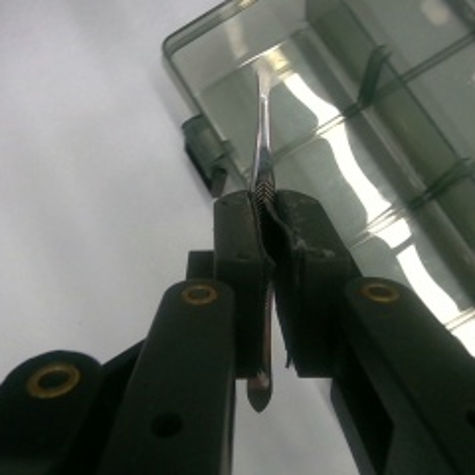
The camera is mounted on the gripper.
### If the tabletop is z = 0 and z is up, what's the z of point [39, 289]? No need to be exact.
About 0 cm.

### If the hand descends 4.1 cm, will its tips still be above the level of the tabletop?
Yes.

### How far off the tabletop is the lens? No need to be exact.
About 19 cm.

